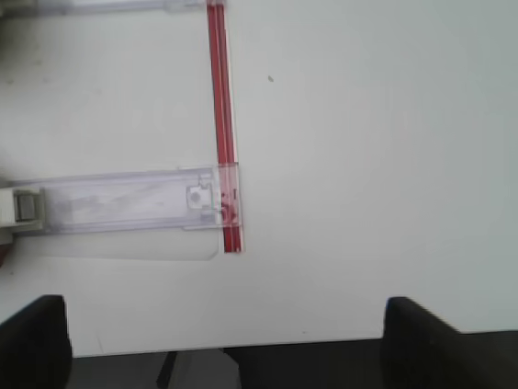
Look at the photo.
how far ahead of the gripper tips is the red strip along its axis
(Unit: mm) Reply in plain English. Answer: 195 mm forward.
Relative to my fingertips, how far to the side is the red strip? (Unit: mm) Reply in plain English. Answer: Should be 4 mm to the left.
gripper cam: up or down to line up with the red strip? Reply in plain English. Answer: It's up.
